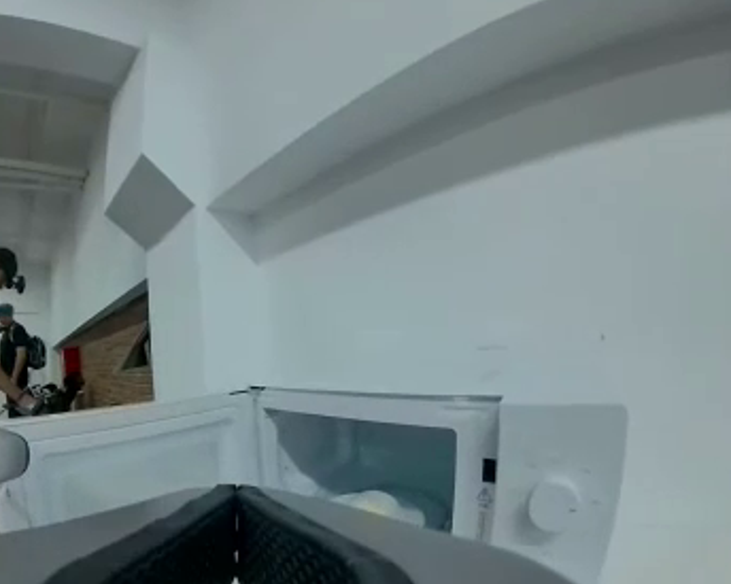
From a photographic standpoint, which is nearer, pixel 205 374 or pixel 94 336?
pixel 205 374

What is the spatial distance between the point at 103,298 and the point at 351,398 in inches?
79.17

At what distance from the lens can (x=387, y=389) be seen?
2.190ft

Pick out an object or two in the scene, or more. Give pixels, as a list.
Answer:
- plate (377, 508)

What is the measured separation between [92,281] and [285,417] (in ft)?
7.39

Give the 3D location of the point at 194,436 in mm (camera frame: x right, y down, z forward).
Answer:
(-210, 188, 344)

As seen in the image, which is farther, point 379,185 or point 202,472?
point 379,185

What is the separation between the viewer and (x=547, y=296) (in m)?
0.53

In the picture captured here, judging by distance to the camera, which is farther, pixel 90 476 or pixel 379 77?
pixel 379 77

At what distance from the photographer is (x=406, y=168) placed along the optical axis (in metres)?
0.68

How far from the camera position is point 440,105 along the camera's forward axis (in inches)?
24.05

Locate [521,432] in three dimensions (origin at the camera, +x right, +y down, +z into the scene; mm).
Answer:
(127, 104, 244)

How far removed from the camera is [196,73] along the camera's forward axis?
2.862ft

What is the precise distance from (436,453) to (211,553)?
1.784 feet

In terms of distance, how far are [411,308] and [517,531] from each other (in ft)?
1.51

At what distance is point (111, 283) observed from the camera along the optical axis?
145.7 centimetres

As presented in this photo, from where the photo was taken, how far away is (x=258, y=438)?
1.392ft

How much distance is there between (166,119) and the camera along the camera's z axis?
75.5 centimetres
